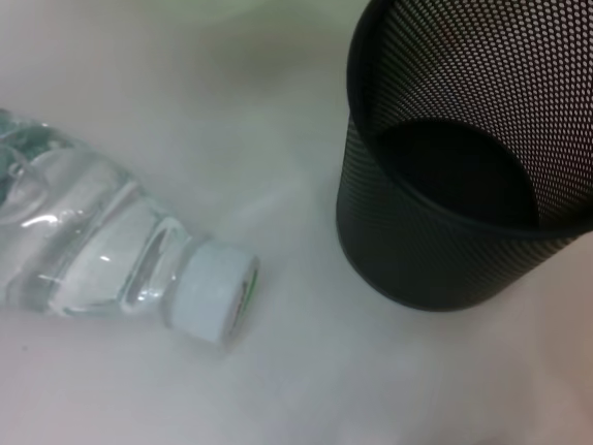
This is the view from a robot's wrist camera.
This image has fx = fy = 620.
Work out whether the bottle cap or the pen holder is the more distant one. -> The pen holder
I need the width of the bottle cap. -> 0.9 inches
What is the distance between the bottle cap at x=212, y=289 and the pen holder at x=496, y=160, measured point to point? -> 5.1 inches
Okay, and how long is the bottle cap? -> 1.3 inches
